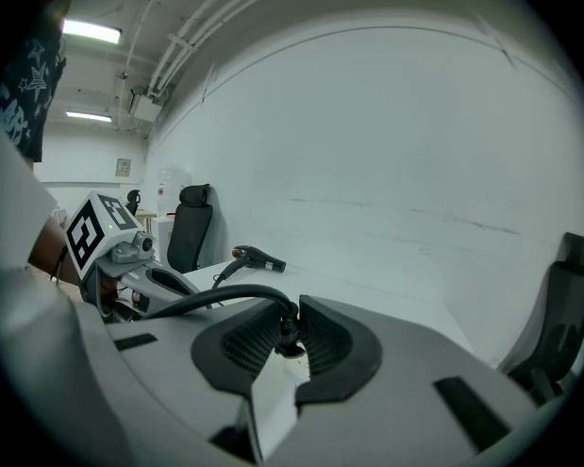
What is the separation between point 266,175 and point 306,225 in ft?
1.081

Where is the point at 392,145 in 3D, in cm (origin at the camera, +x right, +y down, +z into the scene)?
(36.0, -31.3, 39.7)

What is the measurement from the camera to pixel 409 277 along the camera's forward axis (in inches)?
16.35

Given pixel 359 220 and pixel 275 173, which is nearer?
pixel 359 220

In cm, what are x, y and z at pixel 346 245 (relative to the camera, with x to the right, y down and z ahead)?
(20.9, 4.8, 52.4)

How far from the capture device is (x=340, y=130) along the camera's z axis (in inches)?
18.92

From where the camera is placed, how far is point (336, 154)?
0.503m

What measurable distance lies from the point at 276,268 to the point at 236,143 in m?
0.795

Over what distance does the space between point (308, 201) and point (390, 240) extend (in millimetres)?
351

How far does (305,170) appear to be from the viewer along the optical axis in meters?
0.576

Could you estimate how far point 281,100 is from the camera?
59.0 centimetres

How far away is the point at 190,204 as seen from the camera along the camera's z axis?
0.928m

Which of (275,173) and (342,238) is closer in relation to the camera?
(342,238)

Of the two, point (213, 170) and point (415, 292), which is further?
point (213, 170)

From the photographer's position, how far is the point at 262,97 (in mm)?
650

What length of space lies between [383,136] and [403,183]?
0.192 m

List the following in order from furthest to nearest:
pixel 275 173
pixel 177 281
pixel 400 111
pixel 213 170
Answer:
pixel 213 170 → pixel 275 173 → pixel 400 111 → pixel 177 281

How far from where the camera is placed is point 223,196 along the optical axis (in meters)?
0.875

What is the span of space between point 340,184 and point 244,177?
53.3 cm

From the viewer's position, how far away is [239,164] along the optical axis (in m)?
0.775

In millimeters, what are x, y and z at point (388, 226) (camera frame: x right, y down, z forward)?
(337, -21, 443)

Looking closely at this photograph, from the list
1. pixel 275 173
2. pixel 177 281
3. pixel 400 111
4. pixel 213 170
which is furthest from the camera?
pixel 213 170

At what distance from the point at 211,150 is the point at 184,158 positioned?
25.50 inches
